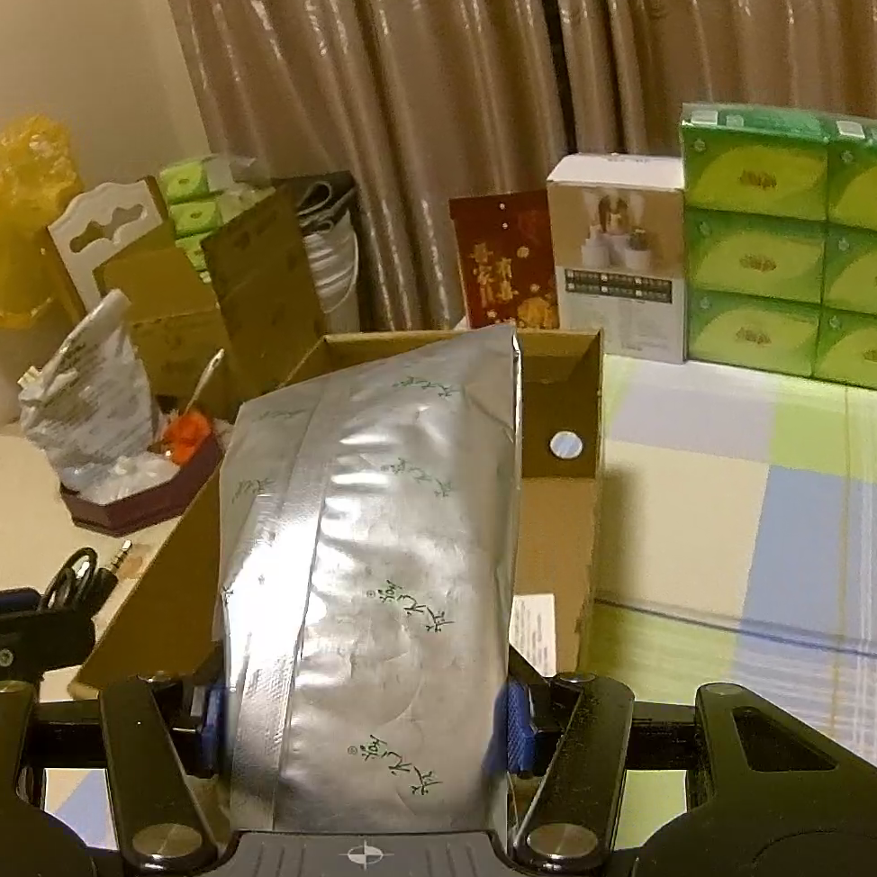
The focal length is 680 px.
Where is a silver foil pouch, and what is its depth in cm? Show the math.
Pixel: (367, 485)
Edges: (221, 579), (512, 579)
Size in the image = 512 - 221 = 291 px
Physical size ≈ 5.0 cm
Depth = focal length * physical size / size in the image = 680 * 5.0 / 291 = 11.7 cm
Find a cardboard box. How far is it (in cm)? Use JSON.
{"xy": [618, 217], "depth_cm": 54.4}
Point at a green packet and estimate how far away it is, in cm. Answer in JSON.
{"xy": [758, 160], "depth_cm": 43.9}
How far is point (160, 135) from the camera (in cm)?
172.6
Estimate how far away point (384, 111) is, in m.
1.468
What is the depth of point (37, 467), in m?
1.325
